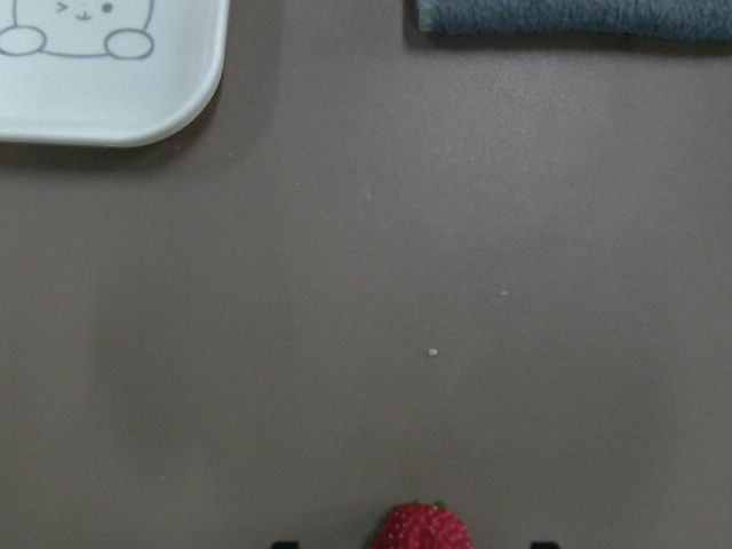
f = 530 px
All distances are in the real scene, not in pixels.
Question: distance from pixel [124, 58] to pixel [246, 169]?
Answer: 6.2 cm

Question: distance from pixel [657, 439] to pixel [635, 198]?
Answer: 8.2 cm

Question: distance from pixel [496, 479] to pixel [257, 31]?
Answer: 17.9 cm

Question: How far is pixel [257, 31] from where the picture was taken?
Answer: Pixel [257, 31] sits about 19.5 cm away.

